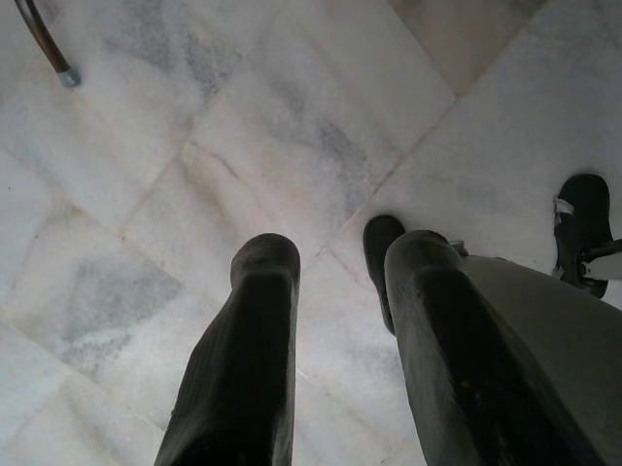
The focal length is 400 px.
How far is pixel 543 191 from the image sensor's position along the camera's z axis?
569mm

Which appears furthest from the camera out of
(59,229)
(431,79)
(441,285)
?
(59,229)

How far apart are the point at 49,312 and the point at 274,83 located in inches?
20.48

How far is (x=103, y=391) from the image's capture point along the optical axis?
0.662m

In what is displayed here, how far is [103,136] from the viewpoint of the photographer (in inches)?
23.71

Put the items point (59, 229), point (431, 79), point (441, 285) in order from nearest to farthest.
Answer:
point (441, 285)
point (431, 79)
point (59, 229)

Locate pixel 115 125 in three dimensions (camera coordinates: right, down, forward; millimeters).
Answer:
(-298, -160, 599)

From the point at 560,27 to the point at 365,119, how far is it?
0.294 metres

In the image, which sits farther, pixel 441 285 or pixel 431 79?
pixel 431 79

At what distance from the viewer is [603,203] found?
548 mm

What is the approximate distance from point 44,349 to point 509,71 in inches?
33.36

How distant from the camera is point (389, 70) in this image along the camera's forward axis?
56.3 centimetres

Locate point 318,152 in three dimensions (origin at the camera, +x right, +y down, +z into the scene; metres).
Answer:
(0.009, -0.115, 0.584)

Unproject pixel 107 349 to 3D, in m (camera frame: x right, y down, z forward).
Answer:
(-0.338, 0.197, 0.652)

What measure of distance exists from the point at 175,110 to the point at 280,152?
0.170m

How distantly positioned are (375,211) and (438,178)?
0.337 feet

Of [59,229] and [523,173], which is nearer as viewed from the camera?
[523,173]

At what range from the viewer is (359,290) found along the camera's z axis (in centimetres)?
60.8

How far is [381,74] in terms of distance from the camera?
22.20 inches

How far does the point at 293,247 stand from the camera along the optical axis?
0.096 m

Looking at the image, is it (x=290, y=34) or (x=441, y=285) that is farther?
(x=290, y=34)

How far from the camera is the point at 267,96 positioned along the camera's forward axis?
22.79 inches
